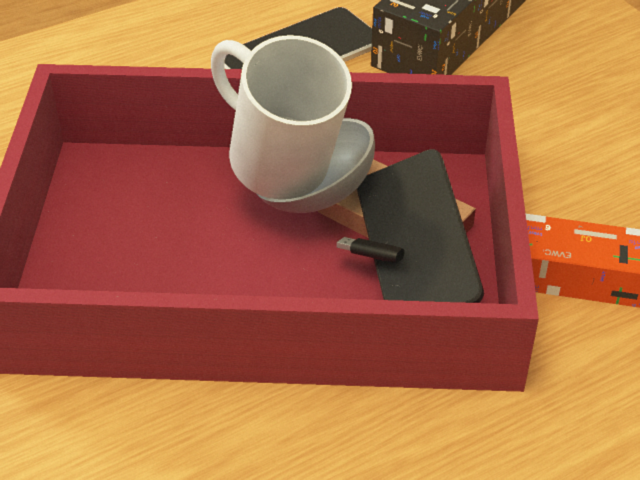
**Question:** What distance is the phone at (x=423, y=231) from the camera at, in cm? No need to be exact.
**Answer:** Somewhere near 85 cm.

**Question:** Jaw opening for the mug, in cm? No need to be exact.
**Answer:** Somewhere near 8 cm.

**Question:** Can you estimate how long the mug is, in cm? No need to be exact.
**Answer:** It measures roughly 12 cm.

